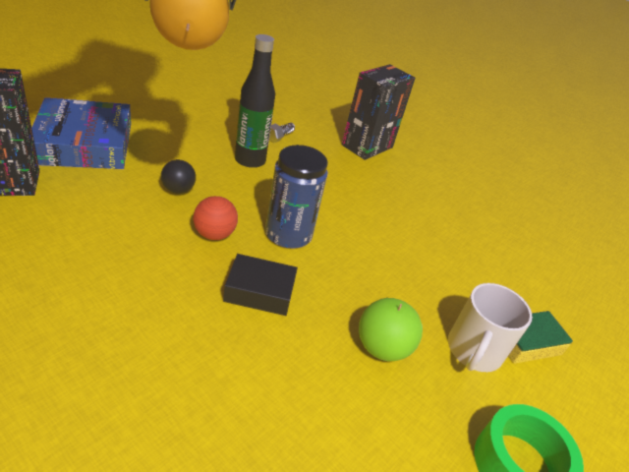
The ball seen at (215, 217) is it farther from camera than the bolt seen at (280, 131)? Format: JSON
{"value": false}
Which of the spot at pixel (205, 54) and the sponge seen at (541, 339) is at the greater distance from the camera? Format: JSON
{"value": "spot at pixel (205, 54)"}
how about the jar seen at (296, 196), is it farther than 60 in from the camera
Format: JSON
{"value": false}
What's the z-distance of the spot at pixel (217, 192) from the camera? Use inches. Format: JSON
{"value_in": 35}
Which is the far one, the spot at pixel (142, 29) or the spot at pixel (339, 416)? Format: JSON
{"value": "spot at pixel (142, 29)"}
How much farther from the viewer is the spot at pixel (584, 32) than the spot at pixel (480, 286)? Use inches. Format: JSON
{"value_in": 58}
